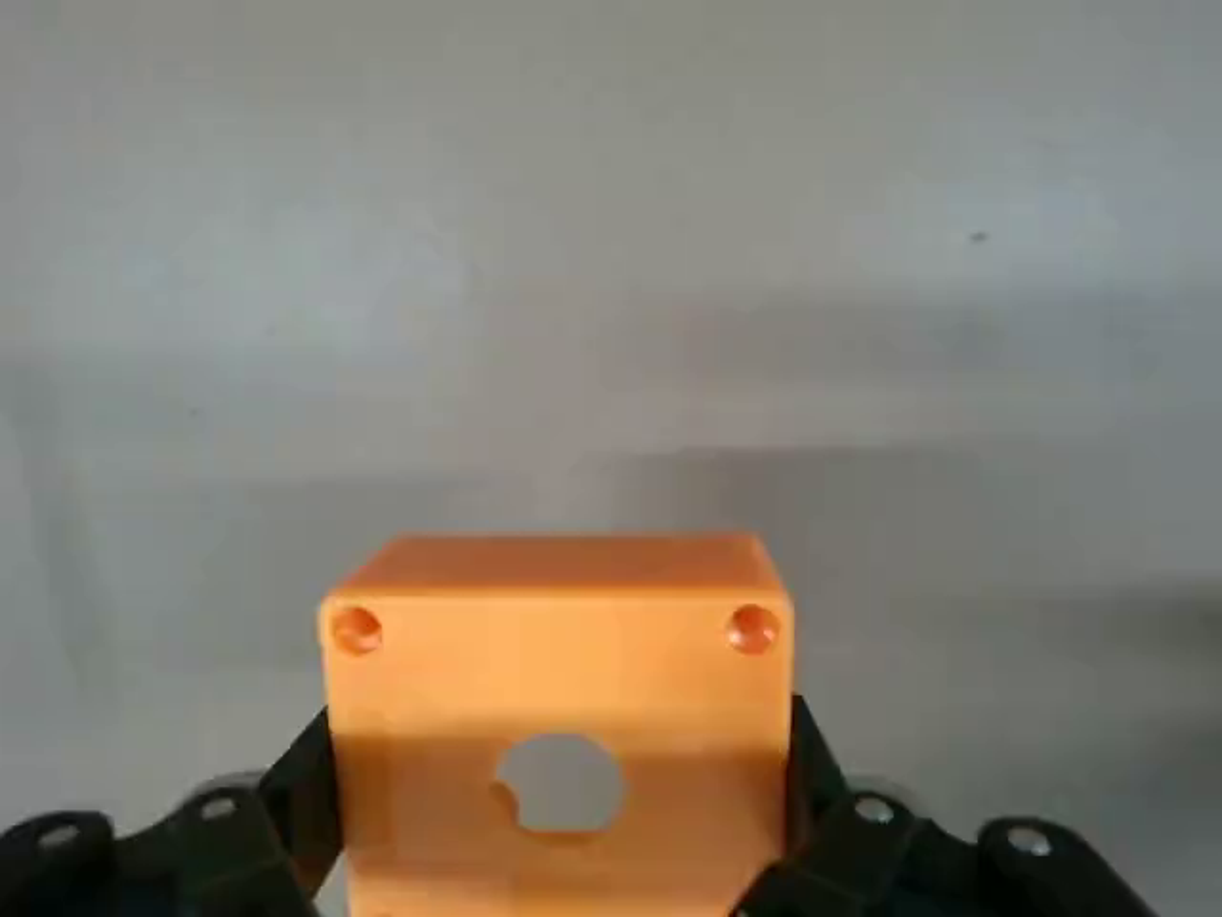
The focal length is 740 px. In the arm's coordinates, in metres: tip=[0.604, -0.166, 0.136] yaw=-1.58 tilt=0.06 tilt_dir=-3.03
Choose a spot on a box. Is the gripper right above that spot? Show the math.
Box: at (558, 688)
Going straight down, the gripper lands at: (596, 532)
Gap right in the picture ≈ -0.001 m
Gap up in the picture ≈ 0.022 m (as if seen from straight overhead; perspective puts the point's pixel below the landing spot)
Picture right, in the arm's axes = (cos(yaw), sin(yaw)) = (cos(-1.58), sin(-1.58)) = (-0.009, -1.000)
Picture up, in the arm's axes = (-sin(yaw), cos(yaw)) = (1.000, -0.009)
Move = gap right * picture right + gap up * picture up = -0.001 * (-0.009, -1.000) + 0.022 * (1.000, -0.009) = (0.022, 0.001) m
Goal = tip + move = (0.604, -0.166) + (0.022, 0.001) = (0.626, -0.165) m
Length of the move = sqrt(0.022^2 + 0.001^2) = 0.022 m
Lined up (within 0.02 m)? 0.022 >= 0.02, so no
